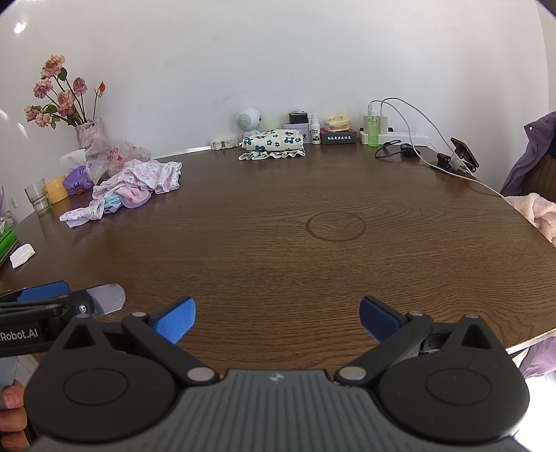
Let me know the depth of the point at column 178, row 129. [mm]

854 mm.

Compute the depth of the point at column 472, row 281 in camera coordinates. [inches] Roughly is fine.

8 in.

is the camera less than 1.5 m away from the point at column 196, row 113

Yes.

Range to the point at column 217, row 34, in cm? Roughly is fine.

66 cm.

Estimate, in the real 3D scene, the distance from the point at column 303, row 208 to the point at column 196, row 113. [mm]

676 mm.

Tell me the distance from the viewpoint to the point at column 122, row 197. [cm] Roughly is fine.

48 cm.

